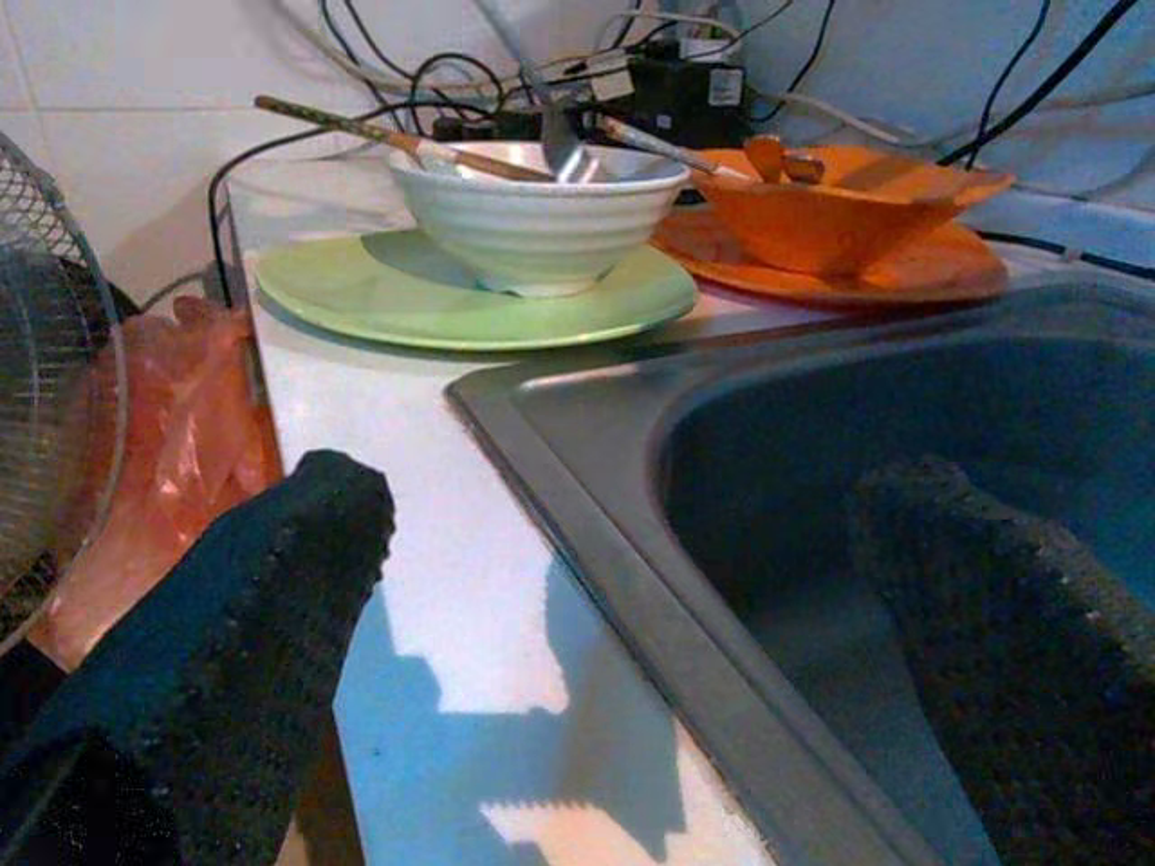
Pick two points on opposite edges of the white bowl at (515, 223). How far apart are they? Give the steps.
Physical span ≈ 12.0 cm
Edge pixels: (421, 226), (659, 219)
Span in pixels = √((659 - 421)² + (226 - 219)²) = 238 px
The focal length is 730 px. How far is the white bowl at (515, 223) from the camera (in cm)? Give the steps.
Depth = focal length × physical span / span in pixels = 730 × 12.0 / 238 = 36.8 cm
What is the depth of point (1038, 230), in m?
0.53
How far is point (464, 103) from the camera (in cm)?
81.3
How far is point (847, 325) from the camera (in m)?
0.38
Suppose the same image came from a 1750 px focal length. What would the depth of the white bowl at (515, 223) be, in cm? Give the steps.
Depth = focal length × physical span / span in pixels = 1750 × 12.0 / 238 = 88.2 cm
